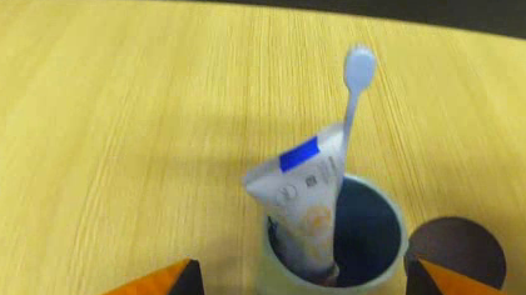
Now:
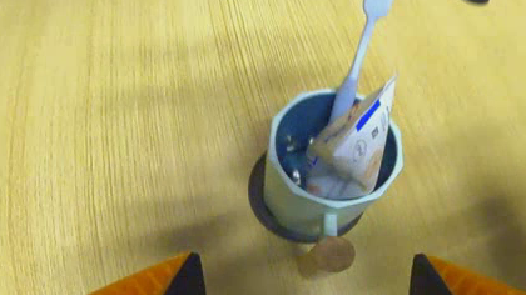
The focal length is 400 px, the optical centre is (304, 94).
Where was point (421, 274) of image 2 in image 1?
on the gripper
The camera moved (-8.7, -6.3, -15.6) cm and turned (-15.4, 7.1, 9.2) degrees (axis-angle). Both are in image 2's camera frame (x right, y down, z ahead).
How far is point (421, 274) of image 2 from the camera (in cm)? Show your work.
In image 1: it moves with the camera, so can't triangulate
Depth by eye ≈ 13.9 cm
